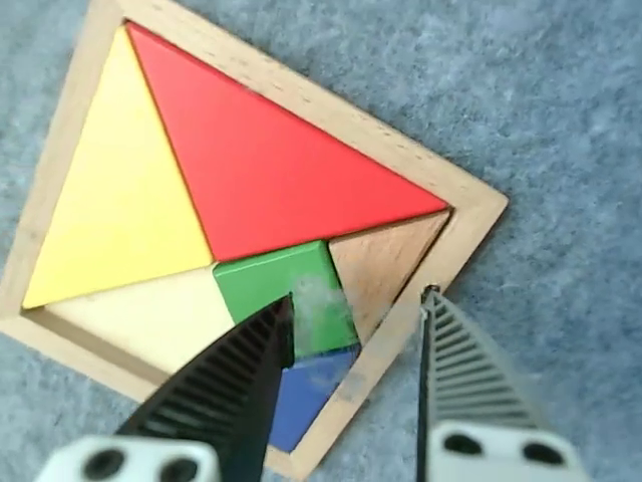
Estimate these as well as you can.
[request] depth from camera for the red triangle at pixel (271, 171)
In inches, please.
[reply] approximately 4.9 inches
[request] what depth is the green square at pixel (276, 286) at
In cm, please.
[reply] approximately 13.6 centimetres
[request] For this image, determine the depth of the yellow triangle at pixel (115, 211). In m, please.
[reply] approximately 0.135 metres
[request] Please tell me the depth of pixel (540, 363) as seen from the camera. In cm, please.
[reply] approximately 14.5 centimetres
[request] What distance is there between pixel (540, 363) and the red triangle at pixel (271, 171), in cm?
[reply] approximately 10.4 centimetres
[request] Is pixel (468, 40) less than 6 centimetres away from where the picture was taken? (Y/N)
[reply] N
